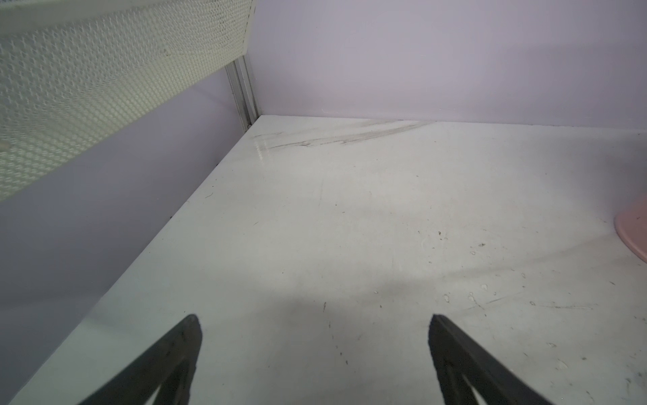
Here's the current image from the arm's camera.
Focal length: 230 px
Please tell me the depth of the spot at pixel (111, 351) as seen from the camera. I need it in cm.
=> 17.7 cm
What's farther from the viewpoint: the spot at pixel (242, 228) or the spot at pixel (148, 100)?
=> the spot at pixel (242, 228)
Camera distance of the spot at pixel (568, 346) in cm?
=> 15.2 cm
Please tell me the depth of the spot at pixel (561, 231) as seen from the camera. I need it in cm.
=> 21.1 cm
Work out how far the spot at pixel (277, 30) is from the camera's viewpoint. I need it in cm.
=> 37.8 cm
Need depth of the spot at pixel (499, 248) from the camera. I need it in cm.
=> 20.4 cm
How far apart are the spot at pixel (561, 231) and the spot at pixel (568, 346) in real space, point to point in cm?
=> 10.4 cm
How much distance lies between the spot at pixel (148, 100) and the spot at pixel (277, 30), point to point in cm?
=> 31.3 cm
